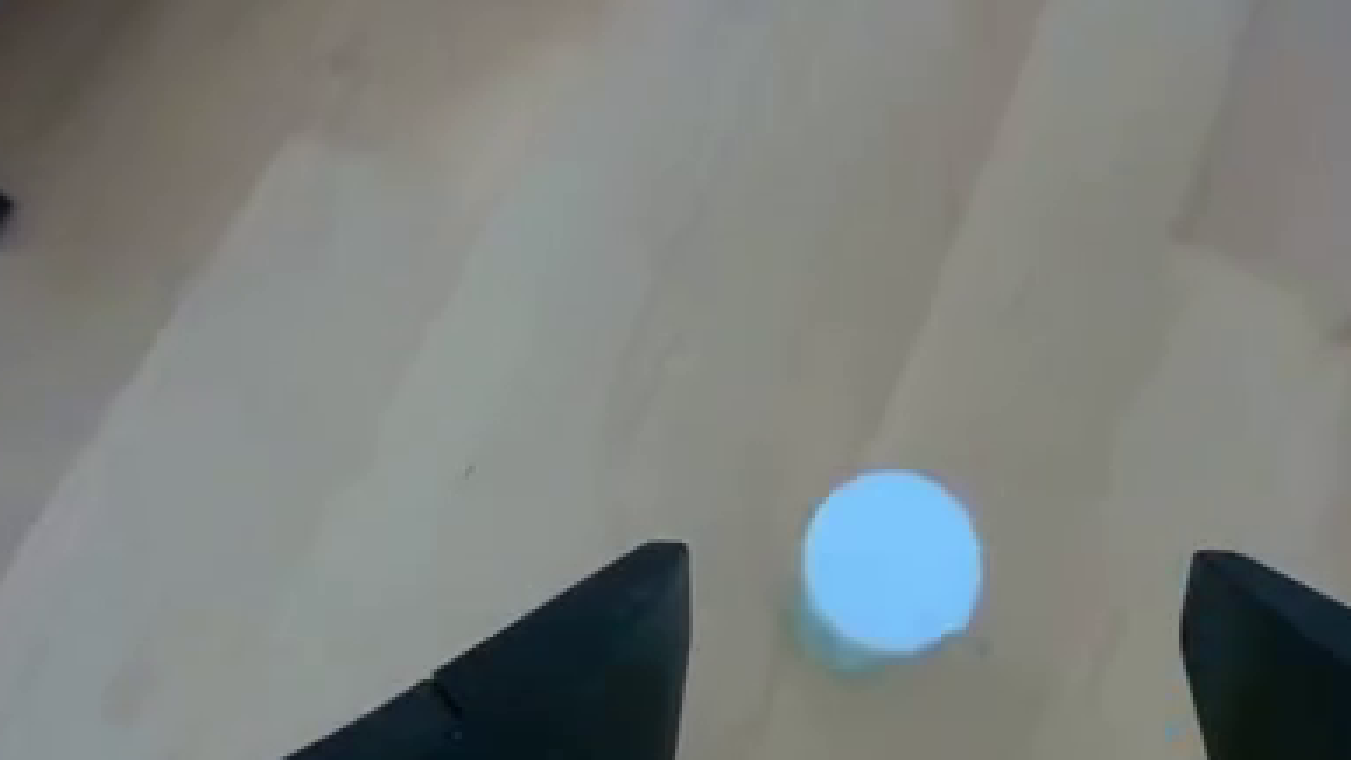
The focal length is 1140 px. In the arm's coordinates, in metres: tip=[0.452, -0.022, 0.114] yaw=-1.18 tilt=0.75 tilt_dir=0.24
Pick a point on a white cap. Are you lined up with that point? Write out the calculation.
White cap: at (894, 555)
Where the gripper would land if lowered vertically: (812, 737)
Gap right in the picture ≈ 0.004 m
Gap up in the picture ≈ 0.019 m
Picture right, in the arm's axes = (cos(yaw), sin(yaw)) = (cos(-1.18), sin(-1.18)) = (0.381, -0.925)
Picture up, in the arm's axes = (-sin(yaw), cos(yaw)) = (0.925, 0.381)
Move = gap right · picture right + gap up · picture up = 0.004 · (0.381, -0.925) + 0.019 · (0.925, 0.381) = (0.019, 0.004) m
Goal = tip + move = (0.452, -0.022) + (0.019, 0.004) = (0.471, -0.018) m
Distance to move = √(0.019² + 0.004²) = 0.019 m
Lined up (within 0.02 m)? 0.019 < 0.02, so yes
